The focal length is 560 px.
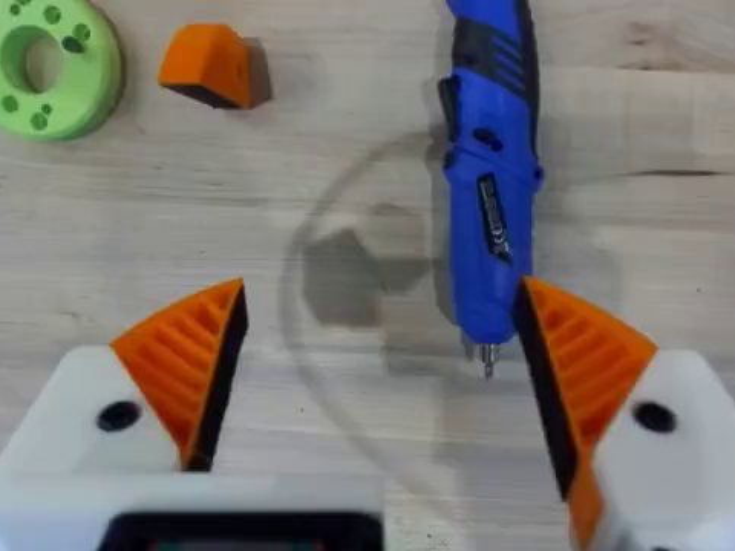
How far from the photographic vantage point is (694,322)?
34.6 cm

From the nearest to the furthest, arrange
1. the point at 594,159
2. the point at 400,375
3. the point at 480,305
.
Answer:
the point at 480,305 → the point at 594,159 → the point at 400,375

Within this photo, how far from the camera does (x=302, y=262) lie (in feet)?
1.156

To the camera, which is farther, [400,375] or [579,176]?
[400,375]

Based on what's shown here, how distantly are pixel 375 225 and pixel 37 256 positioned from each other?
217mm

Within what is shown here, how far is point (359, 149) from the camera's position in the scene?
1.112ft

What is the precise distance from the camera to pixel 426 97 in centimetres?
33.2

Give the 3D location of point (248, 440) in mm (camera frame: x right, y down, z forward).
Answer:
(-79, 109, 374)

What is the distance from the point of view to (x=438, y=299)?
1.154ft

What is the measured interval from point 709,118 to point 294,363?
11.50 inches

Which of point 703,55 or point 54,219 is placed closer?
point 703,55

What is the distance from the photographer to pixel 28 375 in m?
0.375

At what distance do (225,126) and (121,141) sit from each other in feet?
0.216

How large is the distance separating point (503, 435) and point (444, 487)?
5.3 cm

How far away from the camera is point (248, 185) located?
13.62 inches

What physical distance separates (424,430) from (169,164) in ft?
0.769

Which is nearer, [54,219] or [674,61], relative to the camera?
[674,61]

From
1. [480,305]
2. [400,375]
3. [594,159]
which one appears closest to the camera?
[480,305]

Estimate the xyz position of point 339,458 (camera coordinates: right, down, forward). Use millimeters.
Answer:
(-19, 121, 373)

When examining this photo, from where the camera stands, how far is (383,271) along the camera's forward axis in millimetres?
351

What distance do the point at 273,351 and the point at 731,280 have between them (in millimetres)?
288

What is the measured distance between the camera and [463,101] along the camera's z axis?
0.985ft

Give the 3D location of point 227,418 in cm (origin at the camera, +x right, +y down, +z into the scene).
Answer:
(-9.2, 9.5, 37.2)
